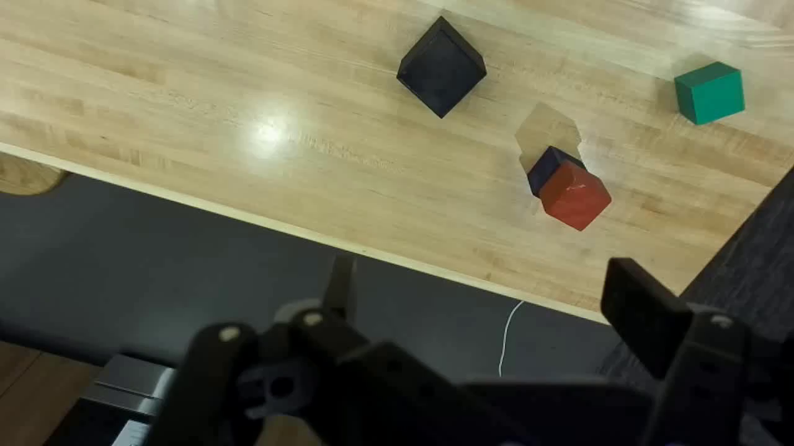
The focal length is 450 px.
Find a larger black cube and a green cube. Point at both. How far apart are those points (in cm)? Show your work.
Larger black cube: pixel (442, 65), depth ≈ 45.8 cm
Green cube: pixel (709, 93), depth ≈ 46.6 cm
Difference in the image plane ≈ 27.6 cm
Depth difference = 46.6 − 45.8 = 0.8 cm
Total distance = √(difference in the image plane² + depth difference²) = √(27.6² + 0.8²) = 27.6 cm
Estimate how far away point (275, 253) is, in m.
1.893
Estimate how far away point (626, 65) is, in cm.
50.2
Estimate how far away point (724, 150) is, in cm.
54.3
